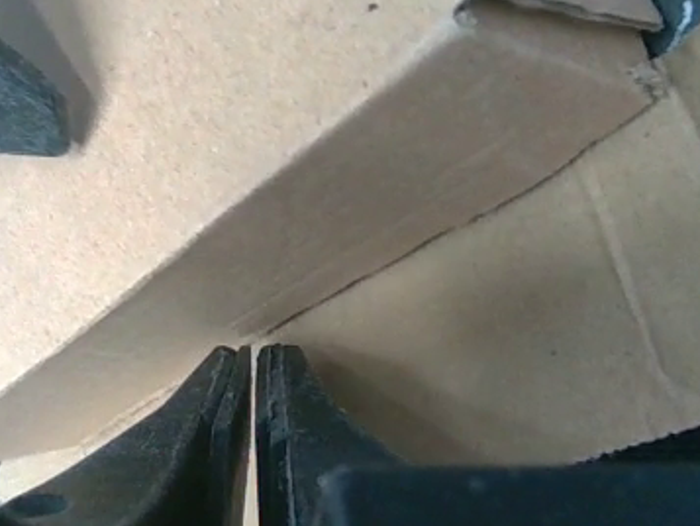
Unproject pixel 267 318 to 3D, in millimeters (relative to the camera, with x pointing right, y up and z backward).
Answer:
(-16, -11, -145)

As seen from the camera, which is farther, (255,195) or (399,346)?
(399,346)

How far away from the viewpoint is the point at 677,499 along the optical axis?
0.124 ft

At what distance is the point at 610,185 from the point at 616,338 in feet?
0.07

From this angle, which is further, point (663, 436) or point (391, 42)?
point (663, 436)

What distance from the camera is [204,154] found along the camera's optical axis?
9.2 cm

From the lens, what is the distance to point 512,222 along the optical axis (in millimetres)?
123

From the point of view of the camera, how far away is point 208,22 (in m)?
0.09

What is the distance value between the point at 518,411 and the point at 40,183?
0.08m

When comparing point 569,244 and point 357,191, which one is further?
point 569,244

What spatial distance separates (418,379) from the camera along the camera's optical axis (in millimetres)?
137

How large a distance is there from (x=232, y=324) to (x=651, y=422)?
71mm

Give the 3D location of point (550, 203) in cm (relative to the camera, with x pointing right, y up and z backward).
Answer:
(3.0, 0.9, -12.0)

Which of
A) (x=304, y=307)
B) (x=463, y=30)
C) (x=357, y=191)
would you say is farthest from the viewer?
(x=304, y=307)

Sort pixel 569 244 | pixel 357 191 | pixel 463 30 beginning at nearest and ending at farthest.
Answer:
1. pixel 463 30
2. pixel 357 191
3. pixel 569 244

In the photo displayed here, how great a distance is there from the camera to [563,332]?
121 millimetres

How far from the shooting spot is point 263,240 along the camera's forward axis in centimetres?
10.4

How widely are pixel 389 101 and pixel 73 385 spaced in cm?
9.5

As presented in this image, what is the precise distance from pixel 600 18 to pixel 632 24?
13 mm

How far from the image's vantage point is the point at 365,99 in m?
0.08

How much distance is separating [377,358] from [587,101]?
63 mm

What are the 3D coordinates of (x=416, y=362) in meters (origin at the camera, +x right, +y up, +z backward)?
(0.012, -0.017, -0.137)

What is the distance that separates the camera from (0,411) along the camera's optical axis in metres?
0.14
